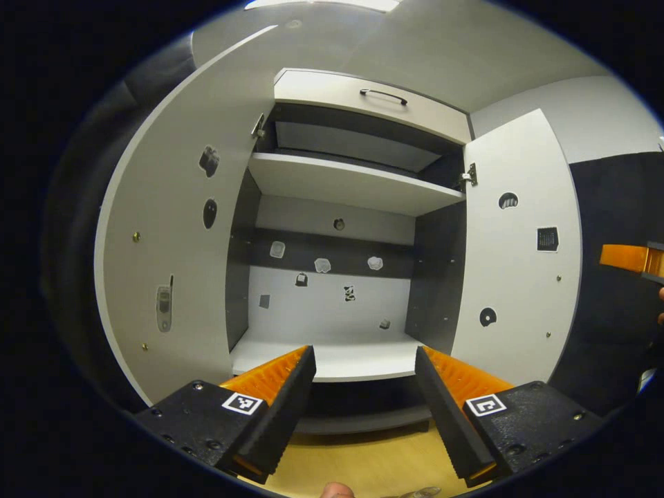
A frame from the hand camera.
Operator: Say whether the surface at (288, 261) sits closer to the lens than the surface at (449, 308) does. Answer yes or no.
Robot: No
Operator: What's the camera depth reading for the white cabinet at (348, 187)? Give it in cm.
Robot: Approx. 48.6 cm
Operator: Tell me the distance from the camera to the surface at (354, 86). Give it in cm.
Robot: Approx. 38.4 cm
Operator: Need the farther of the surface at (422, 280) and the surface at (444, 301) from the camera.
Robot: The surface at (422, 280)
Operator: Please report the distance between the lens and the surface at (491, 277). Give it in cm.
Robot: Approx. 31.5 cm
Operator: Depth to the surface at (243, 352), please. Give it in cm.
Robot: Approx. 39.3 cm
Operator: Now find how far the surface at (491, 277) is from the white cabinet at (348, 187). Give it in cm.
Robot: Approx. 37.1 cm
